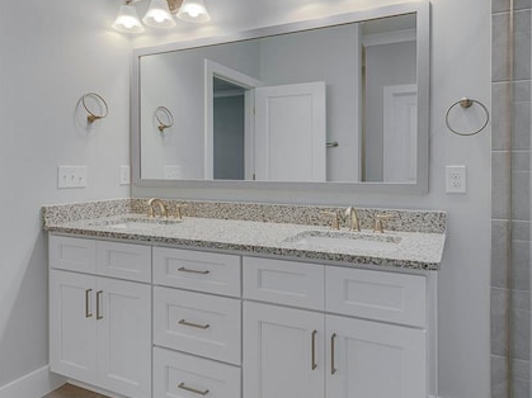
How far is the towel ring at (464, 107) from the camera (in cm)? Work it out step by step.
Edge pixels: (444, 117), (491, 117)
Physical size ≈ 20.1 cm
Apparent size = 491 − 444 = 47 px
Focal length ≈ 400 px
Depth = focal length × physical size / apparent size = 400 × 20.1 / 47 = 171.1 cm
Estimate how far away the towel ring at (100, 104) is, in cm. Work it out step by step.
Edge pixels: (86, 93), (102, 119)
Physical size ≈ 17.7 cm
Apparent size = √((102 − 86)² + (119 − 93)²) = 31 px
Depth = focal length × physical size / apparent size = 400 × 17.7 / 31 = 228.4 cm
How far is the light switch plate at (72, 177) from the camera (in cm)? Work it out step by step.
Edge pixels: (57, 177), (86, 177)
Physical size ≈ 15.9 cm
Apparent size = 86 − 57 = 29 px
Depth = focal length × physical size / apparent size = 400 × 15.9 / 29 = 219.3 cm
